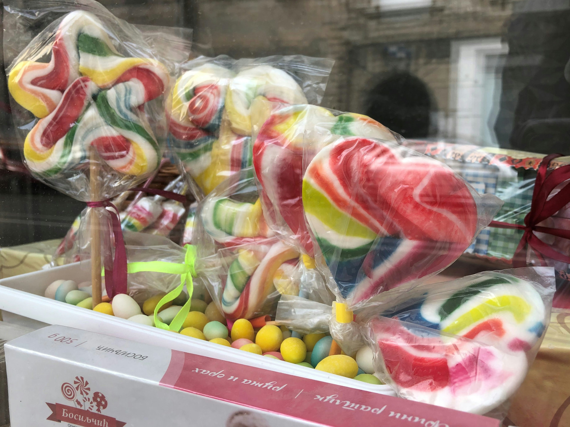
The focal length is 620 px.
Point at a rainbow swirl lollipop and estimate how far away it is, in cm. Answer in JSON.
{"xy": [89, 102], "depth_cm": 36.8}
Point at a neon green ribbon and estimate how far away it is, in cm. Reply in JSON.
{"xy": [174, 292], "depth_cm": 38.1}
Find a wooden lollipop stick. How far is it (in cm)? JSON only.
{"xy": [94, 230], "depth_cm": 39.6}
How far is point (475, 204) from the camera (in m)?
0.281
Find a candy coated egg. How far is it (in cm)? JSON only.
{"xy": [338, 365], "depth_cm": 30.8}
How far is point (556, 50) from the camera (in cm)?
40.5
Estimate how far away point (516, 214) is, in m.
0.382
